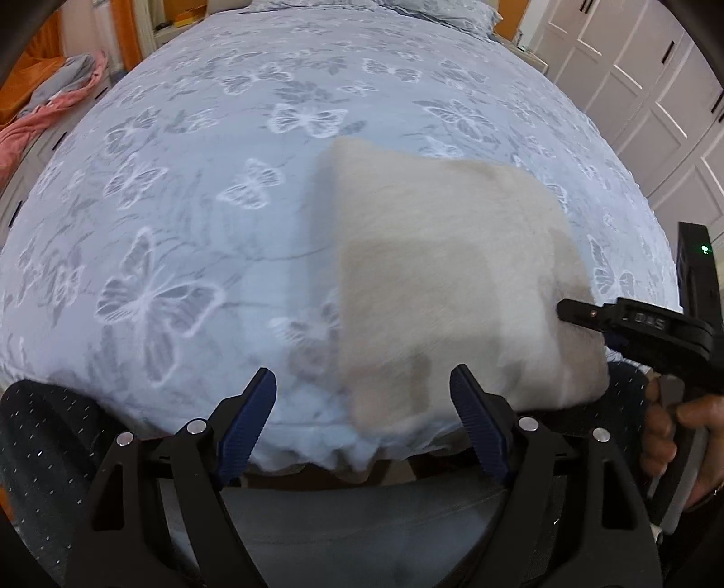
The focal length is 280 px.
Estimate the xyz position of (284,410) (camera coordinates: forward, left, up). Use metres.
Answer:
(0.204, 0.061, -0.093)

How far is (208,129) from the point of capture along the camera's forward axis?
0.31 m

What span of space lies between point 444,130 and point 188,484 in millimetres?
473

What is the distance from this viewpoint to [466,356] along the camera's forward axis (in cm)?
16.7

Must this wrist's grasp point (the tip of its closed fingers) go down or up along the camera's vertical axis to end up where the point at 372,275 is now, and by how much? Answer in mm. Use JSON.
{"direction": "up", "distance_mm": 48}

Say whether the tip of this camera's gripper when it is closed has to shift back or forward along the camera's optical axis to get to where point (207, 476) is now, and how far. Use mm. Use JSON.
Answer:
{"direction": "back", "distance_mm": 80}

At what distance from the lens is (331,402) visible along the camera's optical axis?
0.690 feet

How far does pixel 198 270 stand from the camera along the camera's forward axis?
231mm

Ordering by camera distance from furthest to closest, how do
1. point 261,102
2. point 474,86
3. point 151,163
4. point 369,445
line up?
point 474,86 → point 261,102 → point 151,163 → point 369,445

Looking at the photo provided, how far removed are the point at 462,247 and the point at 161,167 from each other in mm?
379

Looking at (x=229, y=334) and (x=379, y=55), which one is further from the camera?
(x=379, y=55)

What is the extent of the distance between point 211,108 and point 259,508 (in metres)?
0.54

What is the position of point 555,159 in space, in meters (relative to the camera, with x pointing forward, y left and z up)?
(0.409, -0.389, 0.269)

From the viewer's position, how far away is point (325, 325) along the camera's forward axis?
22.9 cm

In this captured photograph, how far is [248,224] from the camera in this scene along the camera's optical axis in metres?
0.26

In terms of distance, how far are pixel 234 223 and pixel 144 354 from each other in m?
0.16

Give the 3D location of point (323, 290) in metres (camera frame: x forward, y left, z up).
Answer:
(0.240, 0.033, 0.004)

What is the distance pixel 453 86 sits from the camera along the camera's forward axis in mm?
464

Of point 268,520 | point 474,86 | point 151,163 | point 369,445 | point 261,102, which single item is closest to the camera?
point 268,520

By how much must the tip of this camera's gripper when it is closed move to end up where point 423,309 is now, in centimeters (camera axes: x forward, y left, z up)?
(4.4, -4.0, 2.5)

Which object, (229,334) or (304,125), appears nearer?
(229,334)

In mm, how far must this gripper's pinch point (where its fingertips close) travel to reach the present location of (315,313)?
110

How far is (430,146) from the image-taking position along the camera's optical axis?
34.3 cm

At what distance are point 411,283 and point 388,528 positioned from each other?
181 millimetres

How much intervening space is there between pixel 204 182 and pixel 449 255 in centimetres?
28.1

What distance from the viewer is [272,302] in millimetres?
230

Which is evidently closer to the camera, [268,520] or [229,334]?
[268,520]
